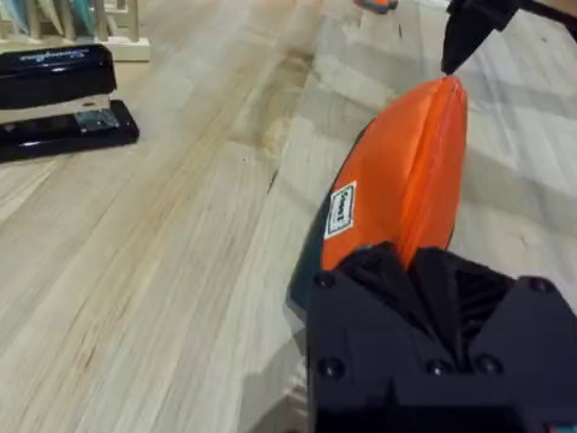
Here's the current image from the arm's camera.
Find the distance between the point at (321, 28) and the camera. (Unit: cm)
55.7 cm

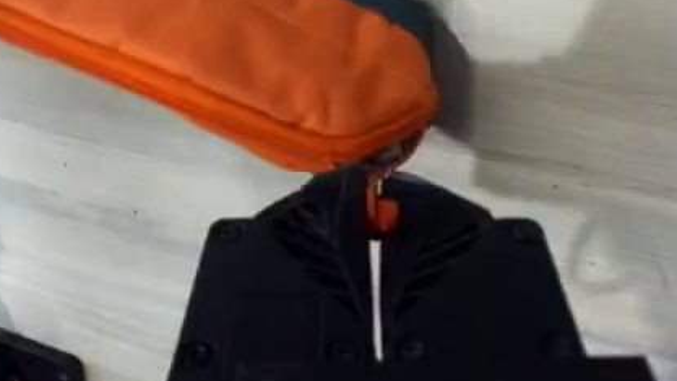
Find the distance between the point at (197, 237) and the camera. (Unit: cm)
39.1 cm

